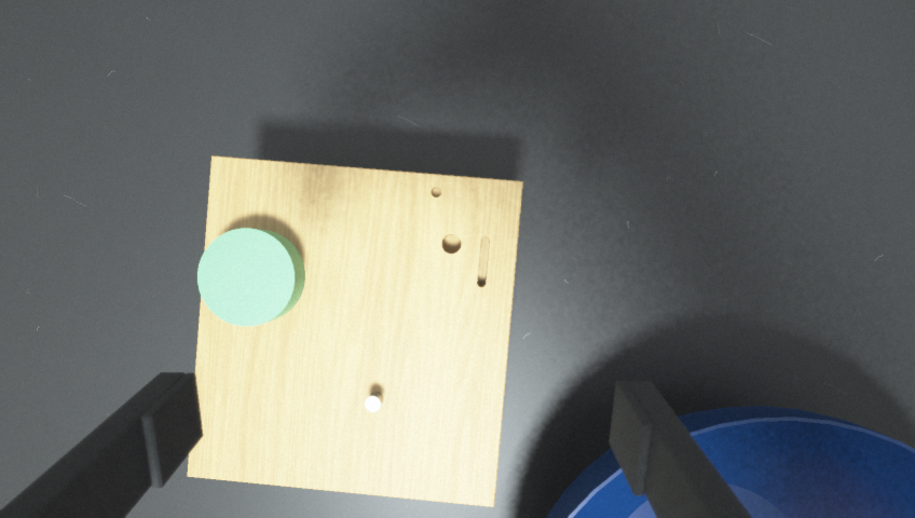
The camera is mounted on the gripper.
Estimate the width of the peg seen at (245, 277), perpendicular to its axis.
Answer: ~4 centimetres.
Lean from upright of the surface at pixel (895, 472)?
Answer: ~32 degrees.
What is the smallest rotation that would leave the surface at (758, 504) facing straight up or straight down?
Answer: ~0 degrees.
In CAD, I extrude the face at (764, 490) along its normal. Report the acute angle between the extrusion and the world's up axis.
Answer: ~25 degrees.
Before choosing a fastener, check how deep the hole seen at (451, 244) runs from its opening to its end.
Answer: ~1 centimetre.
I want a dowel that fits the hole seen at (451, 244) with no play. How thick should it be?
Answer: ~1 centimetre.
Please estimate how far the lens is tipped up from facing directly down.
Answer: ~2 degrees.
